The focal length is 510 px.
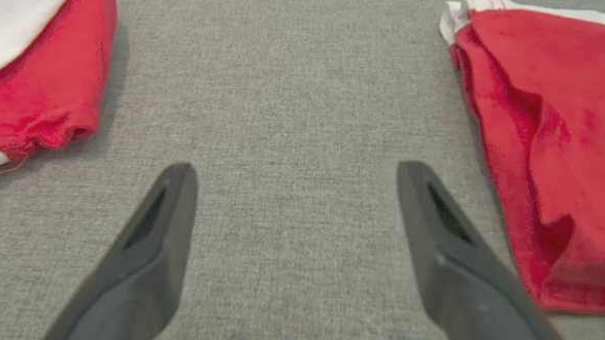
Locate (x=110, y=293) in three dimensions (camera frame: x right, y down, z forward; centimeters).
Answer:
(-2.8, 1.8, 7.6)

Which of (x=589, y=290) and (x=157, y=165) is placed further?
(x=157, y=165)

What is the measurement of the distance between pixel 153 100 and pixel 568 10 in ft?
0.675

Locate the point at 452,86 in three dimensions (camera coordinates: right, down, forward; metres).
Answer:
(0.066, -0.036, 0.216)

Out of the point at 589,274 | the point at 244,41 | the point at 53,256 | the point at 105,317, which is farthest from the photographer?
the point at 244,41

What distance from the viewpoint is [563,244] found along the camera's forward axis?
14.7cm

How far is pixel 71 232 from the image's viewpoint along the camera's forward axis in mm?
176

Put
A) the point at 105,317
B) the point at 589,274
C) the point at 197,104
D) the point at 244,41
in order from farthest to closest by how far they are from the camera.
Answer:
the point at 244,41, the point at 197,104, the point at 589,274, the point at 105,317

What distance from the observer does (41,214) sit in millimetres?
182

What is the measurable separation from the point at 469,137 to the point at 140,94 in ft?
0.460

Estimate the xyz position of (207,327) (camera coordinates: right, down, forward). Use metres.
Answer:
(-0.028, 0.047, 0.152)

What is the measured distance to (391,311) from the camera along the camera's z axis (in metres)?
0.152

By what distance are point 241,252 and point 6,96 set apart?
12.0 cm

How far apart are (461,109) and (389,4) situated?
0.092 m

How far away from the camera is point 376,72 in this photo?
0.225 metres

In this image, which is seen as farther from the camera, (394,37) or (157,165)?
(394,37)

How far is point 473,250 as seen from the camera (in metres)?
0.081

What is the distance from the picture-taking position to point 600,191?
15.4 cm

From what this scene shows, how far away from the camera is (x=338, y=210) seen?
0.175 metres

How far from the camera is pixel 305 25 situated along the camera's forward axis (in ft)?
0.842

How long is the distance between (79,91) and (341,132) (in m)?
0.103

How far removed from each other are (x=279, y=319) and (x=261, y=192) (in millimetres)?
48
